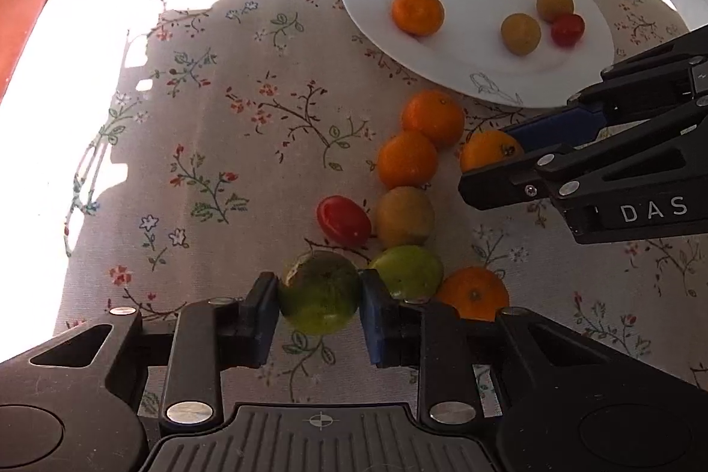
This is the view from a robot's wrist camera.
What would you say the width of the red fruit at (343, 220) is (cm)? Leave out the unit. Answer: 2.7
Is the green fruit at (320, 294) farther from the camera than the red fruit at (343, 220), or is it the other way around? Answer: red fruit
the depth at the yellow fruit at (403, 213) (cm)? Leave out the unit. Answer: 19.1
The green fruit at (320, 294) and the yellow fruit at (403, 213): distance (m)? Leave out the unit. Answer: 0.071
